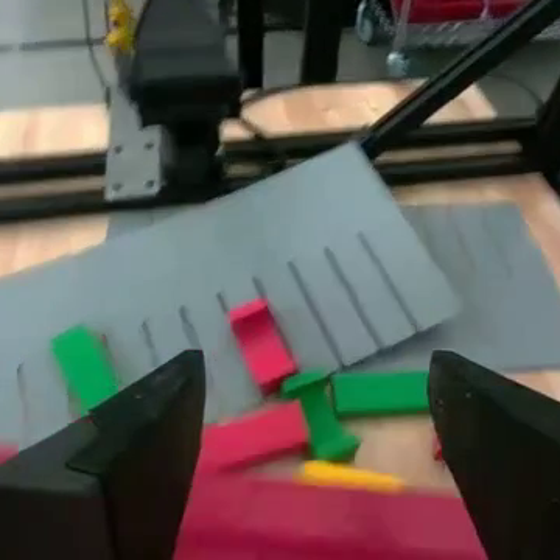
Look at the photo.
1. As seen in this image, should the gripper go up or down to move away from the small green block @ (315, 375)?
up
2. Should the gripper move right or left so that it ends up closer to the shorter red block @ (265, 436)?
left
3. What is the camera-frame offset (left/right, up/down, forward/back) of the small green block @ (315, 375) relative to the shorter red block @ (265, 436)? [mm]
36 millimeters to the right, 35 millimeters up, 32 millimeters forward
